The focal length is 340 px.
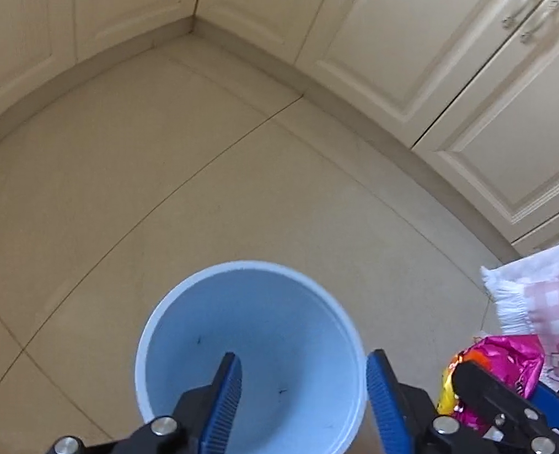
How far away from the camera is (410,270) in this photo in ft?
2.521

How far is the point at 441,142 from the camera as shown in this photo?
31.32 inches

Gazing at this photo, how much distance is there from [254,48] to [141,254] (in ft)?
2.344

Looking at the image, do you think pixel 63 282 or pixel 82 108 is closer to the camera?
pixel 63 282

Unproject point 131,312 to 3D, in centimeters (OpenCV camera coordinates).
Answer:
(-26.2, 14.1, 54.4)

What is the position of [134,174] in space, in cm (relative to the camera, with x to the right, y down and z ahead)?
(-31.2, -11.9, 68.3)

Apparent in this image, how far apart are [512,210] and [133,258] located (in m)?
0.927

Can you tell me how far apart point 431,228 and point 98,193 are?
82.5 cm

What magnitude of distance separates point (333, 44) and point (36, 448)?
1.085 meters

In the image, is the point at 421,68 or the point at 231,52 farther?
the point at 231,52

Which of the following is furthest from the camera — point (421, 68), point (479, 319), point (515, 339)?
point (479, 319)

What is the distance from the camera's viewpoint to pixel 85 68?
0.744 metres

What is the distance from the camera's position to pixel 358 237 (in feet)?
2.522

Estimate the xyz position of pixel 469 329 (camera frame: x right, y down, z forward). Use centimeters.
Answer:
(48.4, 24.9, 73.9)

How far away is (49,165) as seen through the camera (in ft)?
2.085

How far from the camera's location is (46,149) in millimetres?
651

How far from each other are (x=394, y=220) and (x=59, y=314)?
30.70 inches

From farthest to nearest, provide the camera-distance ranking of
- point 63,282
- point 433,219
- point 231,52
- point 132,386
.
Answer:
point 231,52, point 433,219, point 63,282, point 132,386

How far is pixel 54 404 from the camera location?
419 mm

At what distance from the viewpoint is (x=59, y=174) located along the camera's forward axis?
0.632 metres

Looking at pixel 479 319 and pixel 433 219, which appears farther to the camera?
pixel 433 219

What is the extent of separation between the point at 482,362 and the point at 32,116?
99.9 centimetres

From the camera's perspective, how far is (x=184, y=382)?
49.8 centimetres
